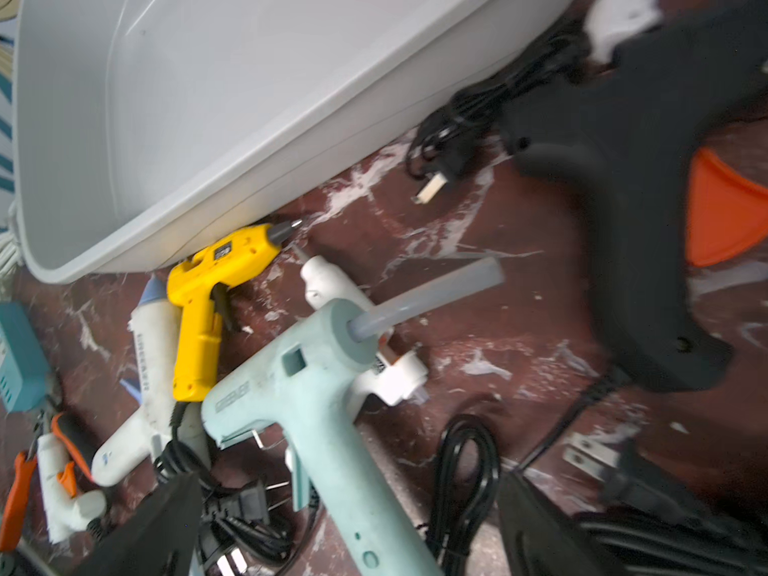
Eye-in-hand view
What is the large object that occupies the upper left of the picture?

It is a light grey plastic tub.

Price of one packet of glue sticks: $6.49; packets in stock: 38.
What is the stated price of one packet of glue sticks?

The stated price of one packet of glue sticks is $6.49.

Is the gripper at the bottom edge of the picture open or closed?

The gripper is open.

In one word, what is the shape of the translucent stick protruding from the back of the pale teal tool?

Cylindrical

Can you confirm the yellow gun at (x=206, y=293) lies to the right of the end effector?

no

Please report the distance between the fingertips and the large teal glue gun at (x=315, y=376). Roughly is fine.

about 0.08 meters

